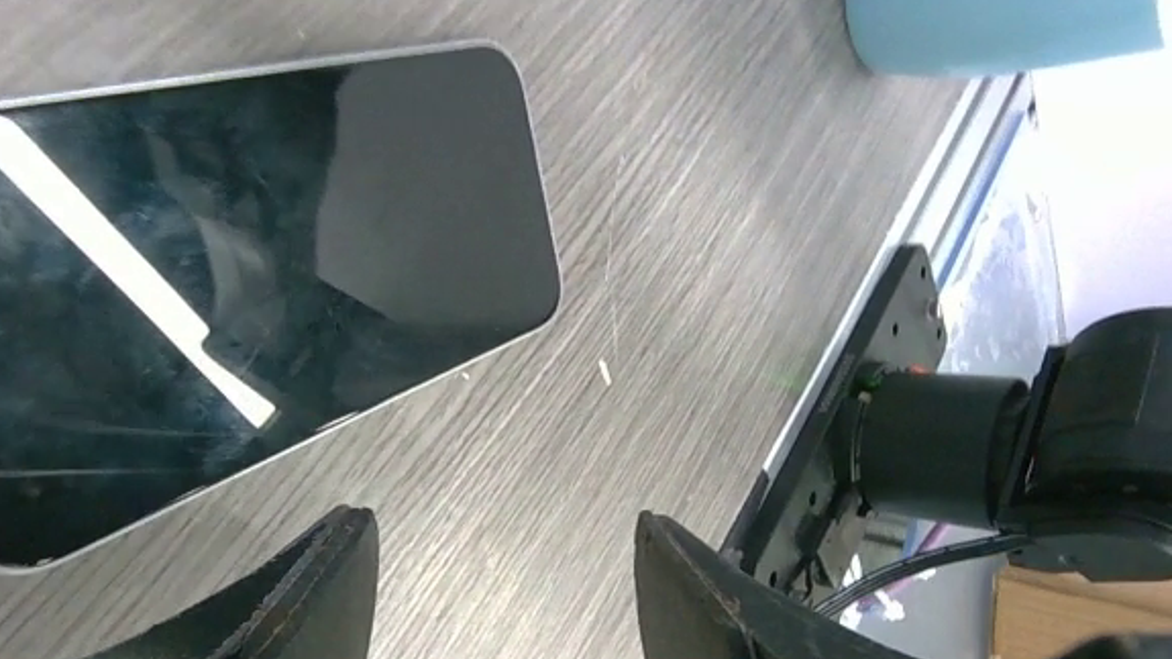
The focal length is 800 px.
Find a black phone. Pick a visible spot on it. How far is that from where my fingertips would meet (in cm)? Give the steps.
Where the fingertips would meet: at (503, 531), depth ≈ 14.9 cm
Black phone: at (137, 286), depth ≈ 13.9 cm
Ahead = object depth - fingertip depth = 13.9 - 14.9 = -1.0 cm
Right of the fingertips ≈ -6.4 cm
Down from the fingertips ≈ -4.4 cm
Distance = √(ahead² + right² + down²) = √((-1.0)² + (-6.4)² + (-4.4)²) = 7.8 cm
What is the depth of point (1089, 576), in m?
0.27
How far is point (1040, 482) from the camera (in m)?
0.27
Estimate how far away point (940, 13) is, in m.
0.30
